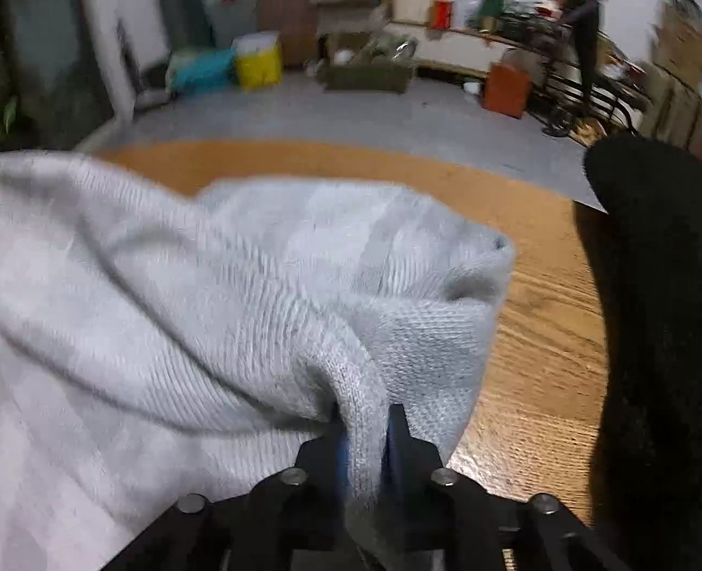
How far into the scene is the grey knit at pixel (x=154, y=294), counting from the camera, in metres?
0.140 metres.
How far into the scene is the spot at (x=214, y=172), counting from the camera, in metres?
0.322 metres.
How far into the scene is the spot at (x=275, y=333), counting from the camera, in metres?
0.120 metres.
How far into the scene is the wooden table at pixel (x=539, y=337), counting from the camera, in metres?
0.183 metres.
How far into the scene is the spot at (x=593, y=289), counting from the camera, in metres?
0.206 metres.
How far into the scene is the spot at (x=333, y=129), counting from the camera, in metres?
1.386 metres.
